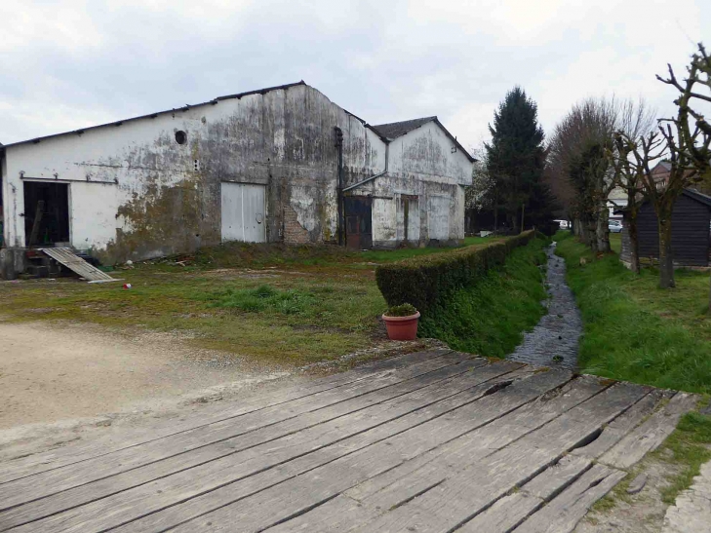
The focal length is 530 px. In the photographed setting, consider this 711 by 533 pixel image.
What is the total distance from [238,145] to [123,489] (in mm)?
18441

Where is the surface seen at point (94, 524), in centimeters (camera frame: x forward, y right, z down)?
(262, -128, 127)

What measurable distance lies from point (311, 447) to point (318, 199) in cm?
2000

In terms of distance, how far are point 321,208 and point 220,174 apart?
503 centimetres

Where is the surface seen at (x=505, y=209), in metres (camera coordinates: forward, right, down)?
(45.36, 12.75, -4.80)

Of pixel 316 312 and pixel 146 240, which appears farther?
pixel 146 240

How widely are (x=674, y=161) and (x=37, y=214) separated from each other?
18.1 m

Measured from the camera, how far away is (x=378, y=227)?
25.7 m

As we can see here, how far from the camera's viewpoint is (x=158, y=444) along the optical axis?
3.60 m

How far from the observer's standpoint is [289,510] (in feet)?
9.15

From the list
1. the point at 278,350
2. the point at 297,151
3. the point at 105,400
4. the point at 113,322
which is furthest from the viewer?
the point at 297,151

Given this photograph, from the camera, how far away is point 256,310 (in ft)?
30.8

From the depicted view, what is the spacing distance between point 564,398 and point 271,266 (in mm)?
15207

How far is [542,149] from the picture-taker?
45111mm

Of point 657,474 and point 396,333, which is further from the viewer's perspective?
point 396,333

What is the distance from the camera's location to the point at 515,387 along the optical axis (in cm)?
509

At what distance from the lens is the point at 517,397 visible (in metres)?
4.79

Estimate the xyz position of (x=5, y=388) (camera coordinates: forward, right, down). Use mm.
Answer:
(4952, -3243, 1129)

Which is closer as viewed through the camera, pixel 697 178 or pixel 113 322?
pixel 113 322

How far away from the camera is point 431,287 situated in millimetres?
9452

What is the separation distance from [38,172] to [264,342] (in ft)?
38.7

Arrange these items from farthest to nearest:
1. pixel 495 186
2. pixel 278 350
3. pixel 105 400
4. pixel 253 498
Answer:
1. pixel 495 186
2. pixel 278 350
3. pixel 105 400
4. pixel 253 498

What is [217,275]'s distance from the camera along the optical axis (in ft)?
50.8
